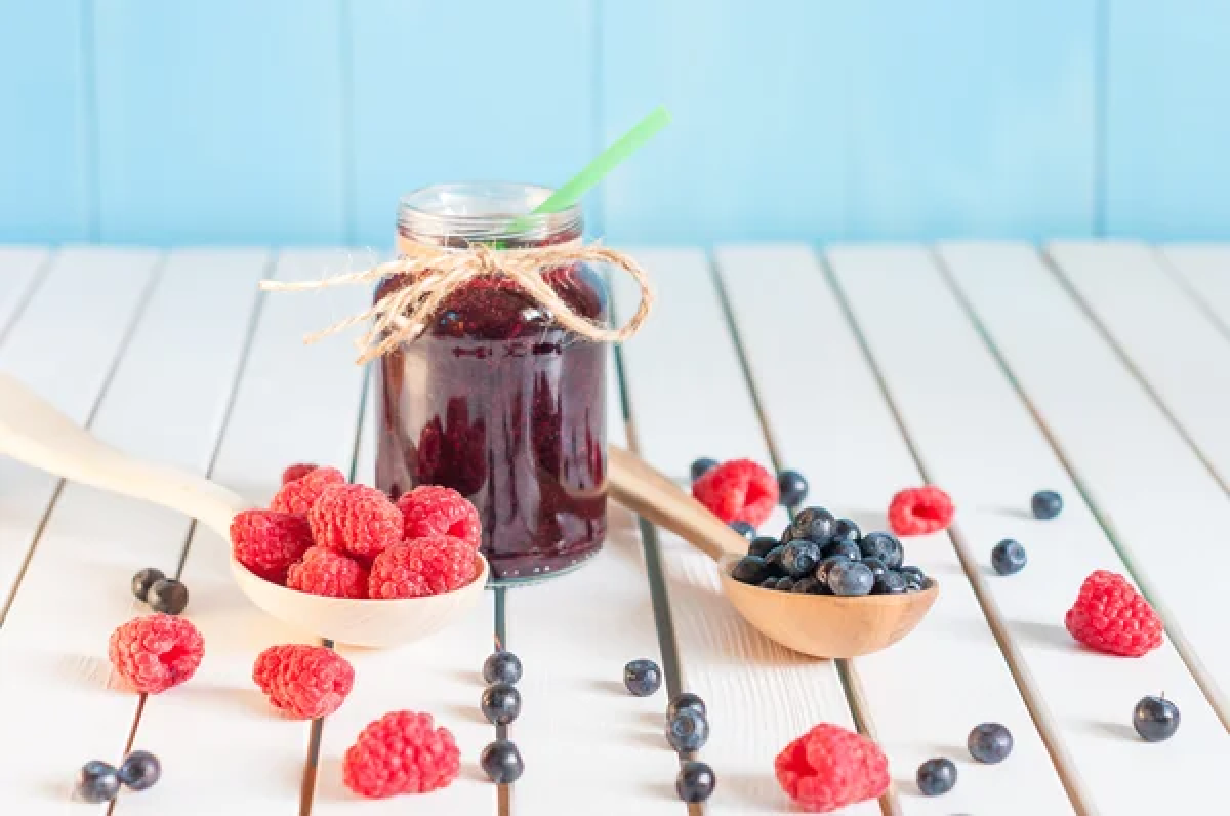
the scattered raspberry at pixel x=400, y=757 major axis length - 26 millimetres.
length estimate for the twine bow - 98 millimetres.
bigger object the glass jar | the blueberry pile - The glass jar.
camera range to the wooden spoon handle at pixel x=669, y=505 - 884 millimetres.
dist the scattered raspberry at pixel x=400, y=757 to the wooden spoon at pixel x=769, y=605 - 118 millimetres.
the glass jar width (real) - 60 millimetres.
